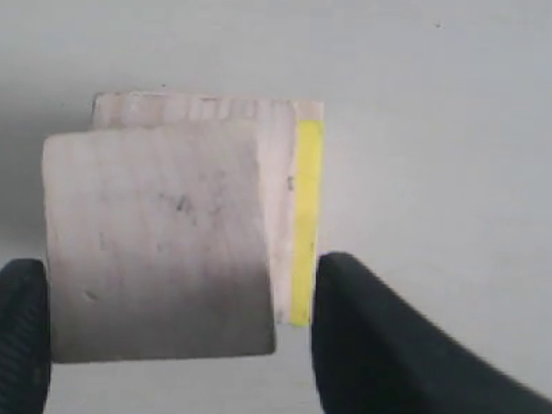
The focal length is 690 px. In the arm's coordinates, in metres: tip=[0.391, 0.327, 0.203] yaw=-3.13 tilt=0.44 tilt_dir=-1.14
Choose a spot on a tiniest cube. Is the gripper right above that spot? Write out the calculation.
Tiniest cube: at (155, 241)
Where the gripper would land: (183, 309)
Error right in the picture ≈ -0.005 m
Error up in the picture ≈ 0.012 m
Picture right, in the arm's axes = (cos(yaw), sin(yaw)) = (cos(-3.13), sin(-3.13)) = (-1.000, -0.012)
Picture up, in the arm's axes = (-sin(yaw), cos(yaw)) = (0.012, -1.000)
Move = error right × picture right + error up × picture up = -0.005 × (-1.000, -0.012) + 0.012 × (0.012, -1.000) = (0.005, -0.012) m
Target = tip + move = (0.391, 0.327) + (0.005, -0.012) = (0.396, 0.315) m
Length of the move = √(0.005² + (-0.012)²) = 0.013 m
Lined up (within 0.02 m)? 0.013 < 0.02, so yes
